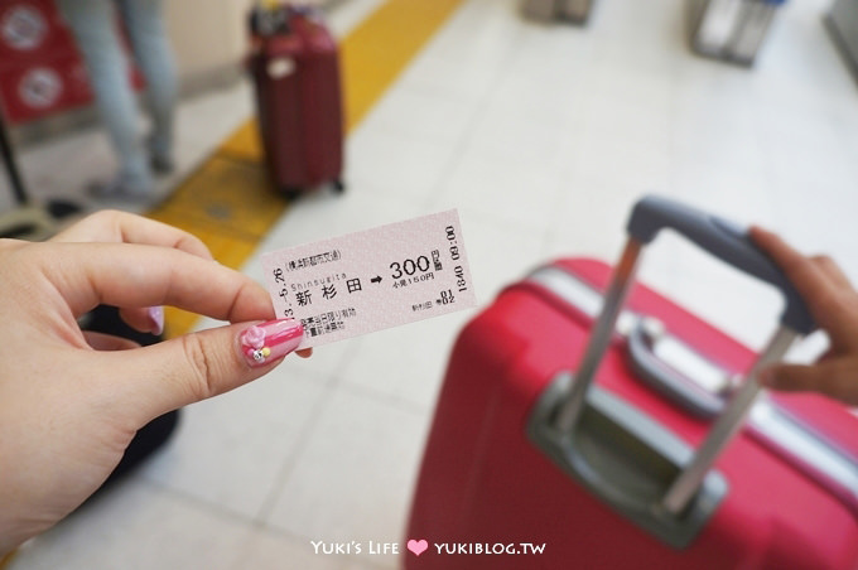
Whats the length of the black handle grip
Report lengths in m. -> around 0.20 m
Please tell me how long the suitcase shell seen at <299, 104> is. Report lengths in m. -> around 0.46 m
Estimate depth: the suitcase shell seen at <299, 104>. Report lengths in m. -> around 1.77 m
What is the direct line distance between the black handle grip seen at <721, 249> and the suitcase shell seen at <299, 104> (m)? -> around 1.34 m
